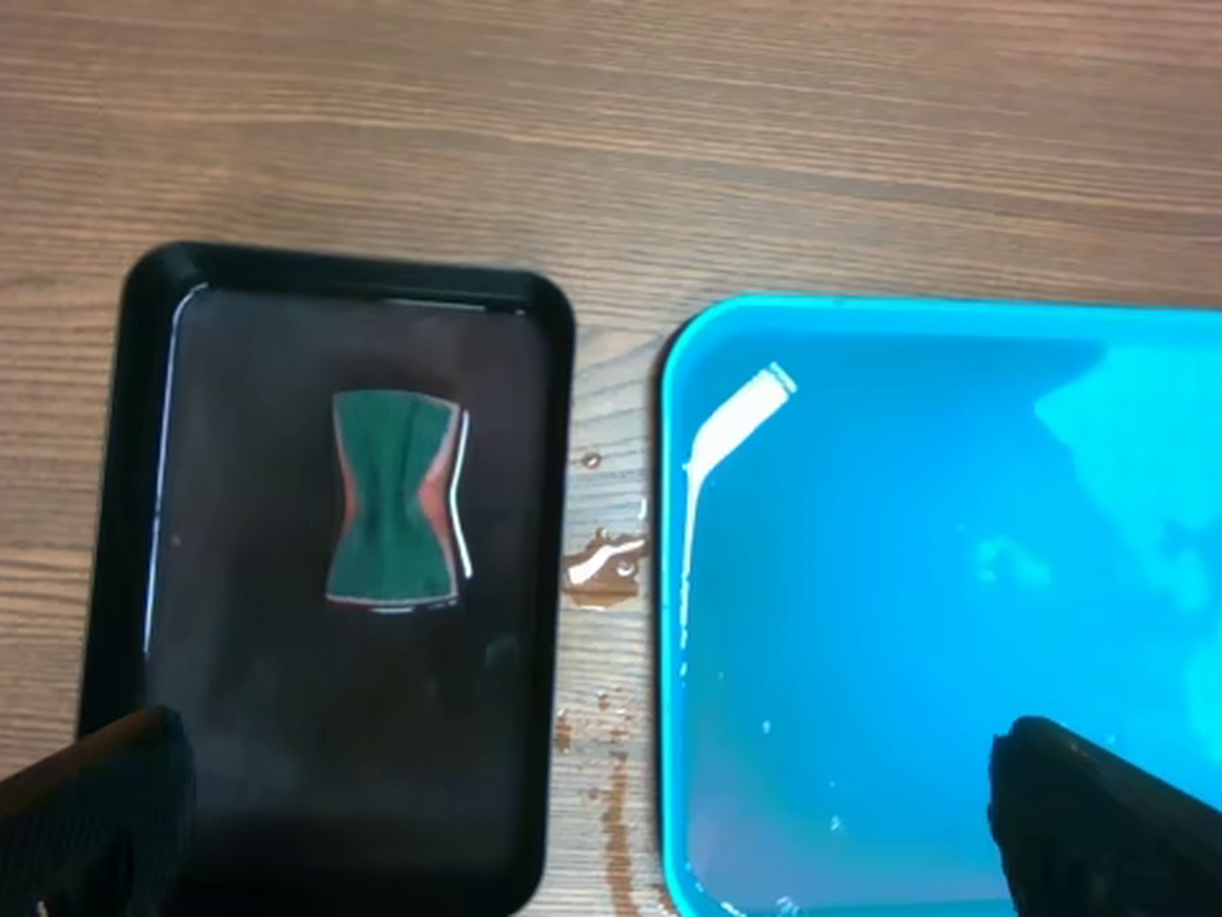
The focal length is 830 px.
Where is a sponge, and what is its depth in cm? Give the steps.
Location: (400, 429)
Endpoints: (394, 612), (400, 391)
Size in the image = √((400 - 394)² + (612 - 391)²) = 221 px
Actual size ≈ 9.4 cm
Distance from the camera = focal length × actual size / size in the image = 830 × 9.4 / 221 = 35.3 cm
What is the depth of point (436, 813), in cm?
36.6
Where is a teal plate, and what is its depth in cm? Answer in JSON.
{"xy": [1024, 508], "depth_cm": 41.4}
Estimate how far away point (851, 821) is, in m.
0.390
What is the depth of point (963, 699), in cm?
40.2
